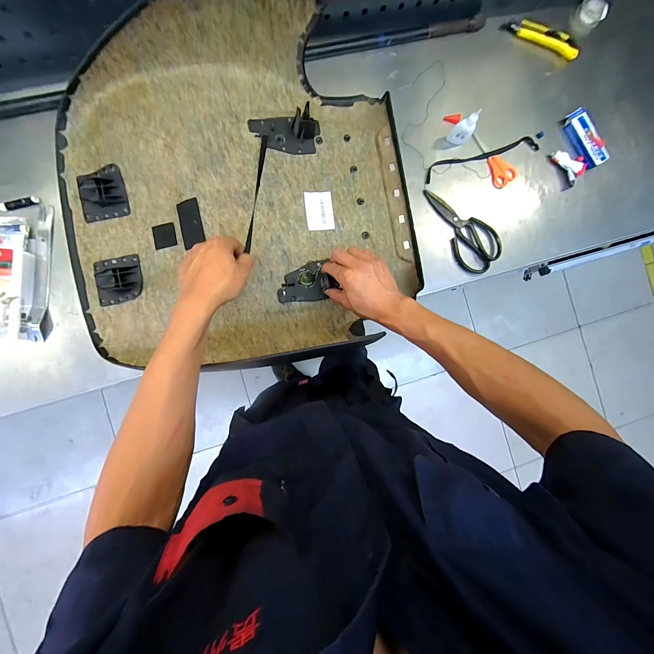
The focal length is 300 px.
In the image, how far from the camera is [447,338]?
1.246 ft

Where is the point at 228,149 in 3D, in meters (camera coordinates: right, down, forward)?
(-0.165, -0.297, 0.493)

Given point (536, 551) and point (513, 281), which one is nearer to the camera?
point (536, 551)

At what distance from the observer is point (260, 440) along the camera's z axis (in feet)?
1.233

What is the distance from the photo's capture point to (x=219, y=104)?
1.609 ft

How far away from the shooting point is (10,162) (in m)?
0.522

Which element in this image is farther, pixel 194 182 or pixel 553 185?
pixel 553 185

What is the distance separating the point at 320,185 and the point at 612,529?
558mm

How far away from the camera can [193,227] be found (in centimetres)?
48.2

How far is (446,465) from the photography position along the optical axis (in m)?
0.240

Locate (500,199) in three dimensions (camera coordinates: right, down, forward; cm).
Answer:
(36.3, -26.7, 61.8)

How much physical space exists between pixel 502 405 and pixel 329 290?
0.298 metres

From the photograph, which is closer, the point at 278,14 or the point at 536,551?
the point at 536,551

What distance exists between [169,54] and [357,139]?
0.318 m

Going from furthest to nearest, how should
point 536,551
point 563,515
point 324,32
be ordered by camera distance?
1. point 324,32
2. point 563,515
3. point 536,551

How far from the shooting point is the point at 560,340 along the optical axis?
65.49 inches

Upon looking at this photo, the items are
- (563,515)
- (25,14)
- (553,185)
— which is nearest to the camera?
(563,515)

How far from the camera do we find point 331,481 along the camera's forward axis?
0.283 m

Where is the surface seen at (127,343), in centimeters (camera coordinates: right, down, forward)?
(-32.9, 2.7, 48.6)

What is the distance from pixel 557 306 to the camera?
5.285ft

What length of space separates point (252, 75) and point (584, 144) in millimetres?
673

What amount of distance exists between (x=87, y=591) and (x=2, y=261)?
0.514 meters

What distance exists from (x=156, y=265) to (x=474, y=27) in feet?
2.499
